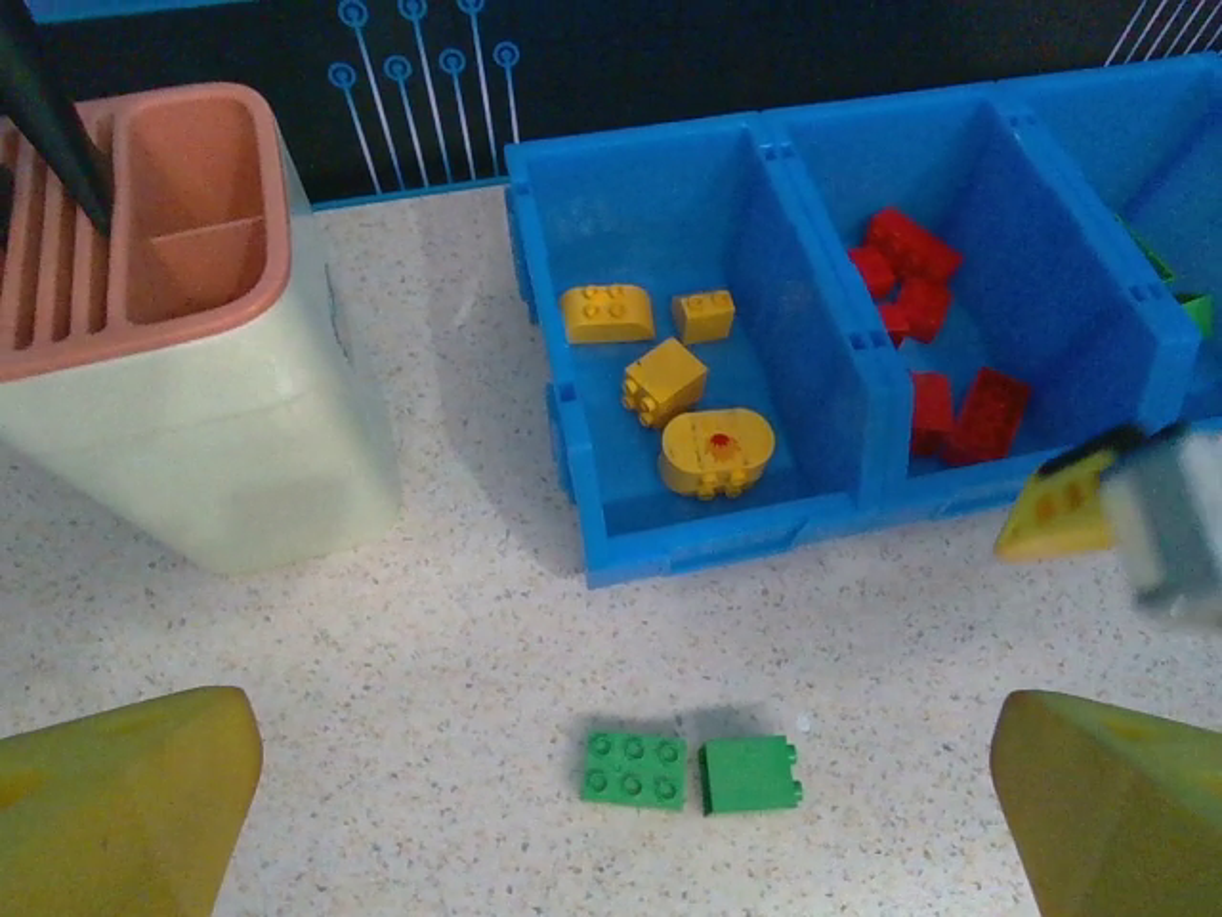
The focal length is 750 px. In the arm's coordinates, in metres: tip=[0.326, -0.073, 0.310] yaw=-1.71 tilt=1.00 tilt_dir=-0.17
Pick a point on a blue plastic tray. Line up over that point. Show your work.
Blue plastic tray: at (726, 545)
Where the gripper would land: (596, 846)
Gap right in the picture ≈ 0.062 m
Gap up in the picture ≈ 0.134 m
Picture right, in the arm's axes = (cos(yaw), sin(yaw)) = (cos(-1.71), sin(-1.71)) = (-0.139, -0.990)
Picture up, in the arm's axes = (-sin(yaw), cos(yaw)) = (0.990, -0.139)
Move = gap right · picture right + gap up · picture up = 0.062 · (-0.139, -0.990) + 0.134 · (0.990, -0.139) = (0.124, -0.080) m
Goal = tip + move = (0.326, -0.073) + (0.124, -0.080) = (0.450, -0.153) m
Distance to move = √(0.124² + (-0.080)²) = 0.148 m
Already lined up (within 0.02 m)? 0.148 ≥ 0.02, so no
